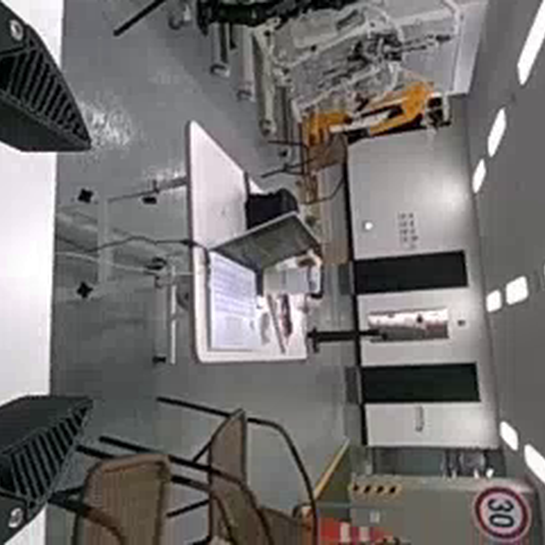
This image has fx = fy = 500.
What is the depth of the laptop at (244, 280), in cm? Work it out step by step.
Real span ≈ 35.3 cm
Endpoints: (209, 341), (284, 214)
Apparent span = √((284 − 209)² + (341 − 214)²) = 147 px
Distance from the camera = focal length × real span / apparent span = 500 × 35.3 / 147 = 120.1 cm
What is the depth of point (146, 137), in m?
2.48
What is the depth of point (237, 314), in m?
1.36
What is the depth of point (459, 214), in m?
8.31
